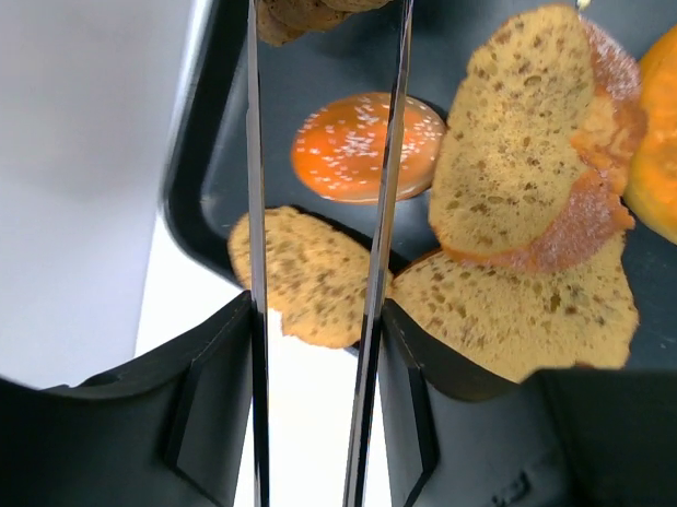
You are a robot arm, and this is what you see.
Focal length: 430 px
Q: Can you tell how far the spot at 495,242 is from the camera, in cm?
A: About 17.9 cm.
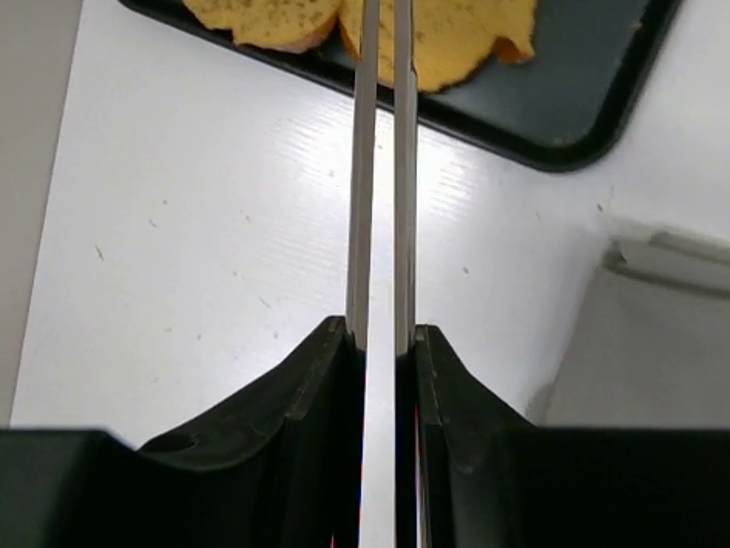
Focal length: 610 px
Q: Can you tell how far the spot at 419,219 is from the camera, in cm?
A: About 38.3 cm.
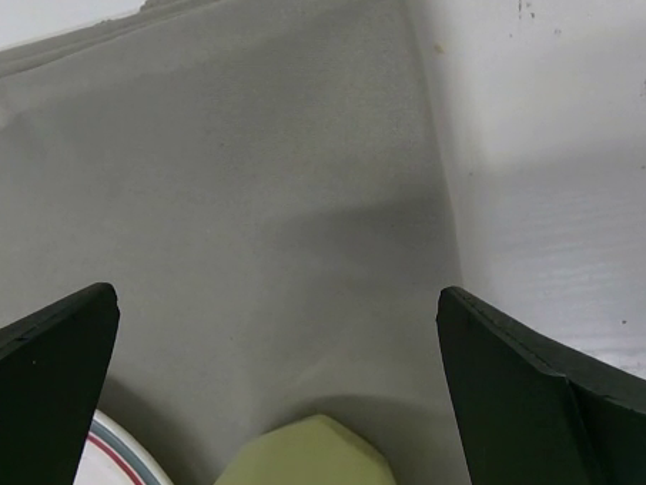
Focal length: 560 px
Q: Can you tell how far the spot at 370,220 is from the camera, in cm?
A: About 21.6 cm.
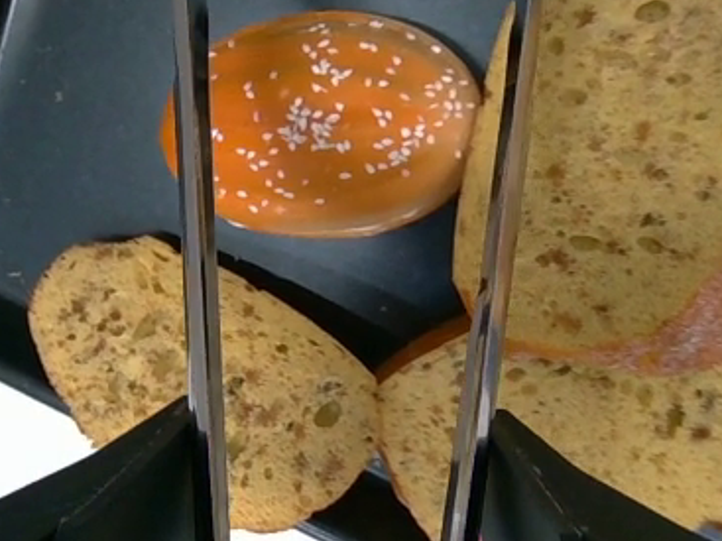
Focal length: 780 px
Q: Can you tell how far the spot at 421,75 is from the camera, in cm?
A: About 17.9 cm.
